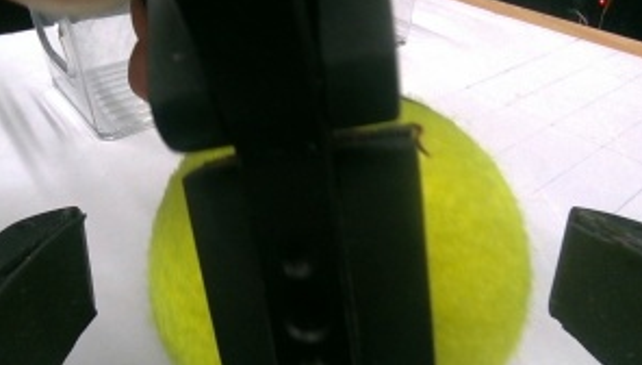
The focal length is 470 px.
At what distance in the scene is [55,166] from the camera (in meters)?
0.224

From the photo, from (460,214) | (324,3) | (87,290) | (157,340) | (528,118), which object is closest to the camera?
(324,3)

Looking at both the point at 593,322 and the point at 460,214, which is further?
the point at 593,322

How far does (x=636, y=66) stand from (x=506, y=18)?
0.377 ft

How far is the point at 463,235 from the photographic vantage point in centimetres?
7.1

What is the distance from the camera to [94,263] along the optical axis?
0.580 feet

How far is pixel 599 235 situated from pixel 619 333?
0.74 inches

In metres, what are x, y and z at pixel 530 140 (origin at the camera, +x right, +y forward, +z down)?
(0.115, 0.273, -0.023)

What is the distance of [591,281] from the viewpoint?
0.098m

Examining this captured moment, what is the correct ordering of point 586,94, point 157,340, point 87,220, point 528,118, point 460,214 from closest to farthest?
point 460,214, point 157,340, point 87,220, point 528,118, point 586,94

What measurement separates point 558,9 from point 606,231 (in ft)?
5.677

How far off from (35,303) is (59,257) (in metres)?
0.010

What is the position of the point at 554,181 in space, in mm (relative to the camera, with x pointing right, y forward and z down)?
(114, 242, 0)

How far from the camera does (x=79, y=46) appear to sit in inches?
8.61

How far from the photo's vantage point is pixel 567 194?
0.234m

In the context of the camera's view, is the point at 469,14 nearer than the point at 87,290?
No

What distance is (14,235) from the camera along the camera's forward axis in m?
0.083

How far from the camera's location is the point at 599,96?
12.70 inches

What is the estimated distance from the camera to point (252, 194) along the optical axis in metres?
0.036

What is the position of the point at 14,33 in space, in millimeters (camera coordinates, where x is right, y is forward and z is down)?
(-241, 356, -117)

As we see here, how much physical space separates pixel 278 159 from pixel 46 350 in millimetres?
73

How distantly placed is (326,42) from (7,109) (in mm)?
297
